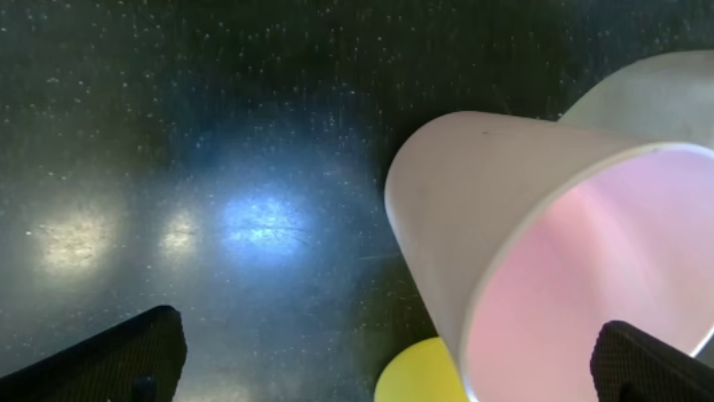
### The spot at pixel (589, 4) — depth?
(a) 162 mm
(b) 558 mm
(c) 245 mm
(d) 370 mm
a

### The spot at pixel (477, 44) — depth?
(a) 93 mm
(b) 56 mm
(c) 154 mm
c

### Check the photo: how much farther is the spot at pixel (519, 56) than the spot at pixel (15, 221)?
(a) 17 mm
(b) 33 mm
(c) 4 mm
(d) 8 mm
b

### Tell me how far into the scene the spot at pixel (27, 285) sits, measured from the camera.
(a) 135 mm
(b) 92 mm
a

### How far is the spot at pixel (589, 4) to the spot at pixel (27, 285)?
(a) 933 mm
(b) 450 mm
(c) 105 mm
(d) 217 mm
d

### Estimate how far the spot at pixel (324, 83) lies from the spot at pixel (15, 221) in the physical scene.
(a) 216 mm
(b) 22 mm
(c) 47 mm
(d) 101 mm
d

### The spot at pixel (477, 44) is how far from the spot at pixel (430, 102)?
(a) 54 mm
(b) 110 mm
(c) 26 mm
c

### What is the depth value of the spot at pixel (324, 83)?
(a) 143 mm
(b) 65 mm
a

